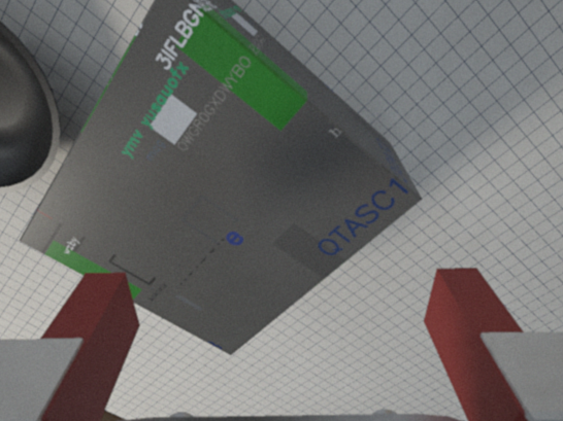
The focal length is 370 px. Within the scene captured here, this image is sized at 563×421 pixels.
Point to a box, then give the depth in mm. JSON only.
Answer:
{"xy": [218, 173], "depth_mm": 135}

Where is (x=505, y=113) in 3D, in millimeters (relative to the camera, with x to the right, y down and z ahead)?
(107, -46, 177)

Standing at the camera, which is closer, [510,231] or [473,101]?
[473,101]

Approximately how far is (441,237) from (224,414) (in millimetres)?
239

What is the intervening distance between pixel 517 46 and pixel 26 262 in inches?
11.70

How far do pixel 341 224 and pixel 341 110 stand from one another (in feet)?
0.15

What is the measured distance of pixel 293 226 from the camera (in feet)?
0.48

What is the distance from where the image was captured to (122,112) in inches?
4.89

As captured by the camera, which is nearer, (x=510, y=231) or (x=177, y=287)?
(x=177, y=287)

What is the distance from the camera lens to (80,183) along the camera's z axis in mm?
139

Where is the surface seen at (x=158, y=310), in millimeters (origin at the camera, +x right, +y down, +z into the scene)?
(-57, 47, 174)

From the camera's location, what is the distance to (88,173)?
13.7 cm

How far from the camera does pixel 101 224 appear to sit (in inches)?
5.86

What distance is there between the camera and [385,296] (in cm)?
24.3

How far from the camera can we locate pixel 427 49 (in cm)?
16.4

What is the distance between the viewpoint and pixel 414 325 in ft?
0.84

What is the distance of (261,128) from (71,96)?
0.11 meters

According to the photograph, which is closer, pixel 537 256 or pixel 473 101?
pixel 473 101
